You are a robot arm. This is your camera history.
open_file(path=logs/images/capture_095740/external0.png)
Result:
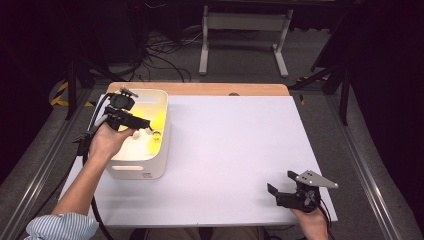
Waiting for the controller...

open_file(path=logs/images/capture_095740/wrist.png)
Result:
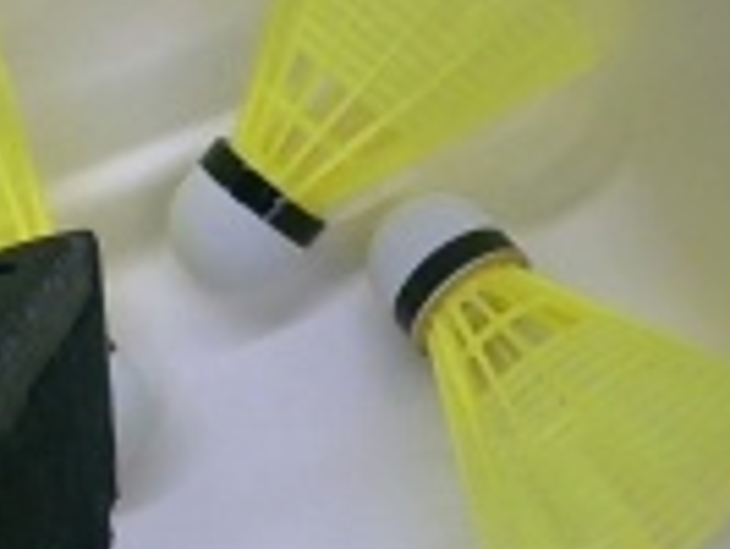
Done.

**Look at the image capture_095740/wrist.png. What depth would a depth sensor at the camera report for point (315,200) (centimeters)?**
The distance from the camera to point (315,200) is 21.9 cm.

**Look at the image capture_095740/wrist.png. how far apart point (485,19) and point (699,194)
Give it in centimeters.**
Point (485,19) and point (699,194) sit about 5.0 cm from each other.

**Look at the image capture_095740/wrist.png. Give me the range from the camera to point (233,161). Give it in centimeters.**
Looking through the camera, point (233,161) is about 21.8 cm away.

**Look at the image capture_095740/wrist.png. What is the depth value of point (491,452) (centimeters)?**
Point (491,452) lies at roughly 20.6 cm from the camera.

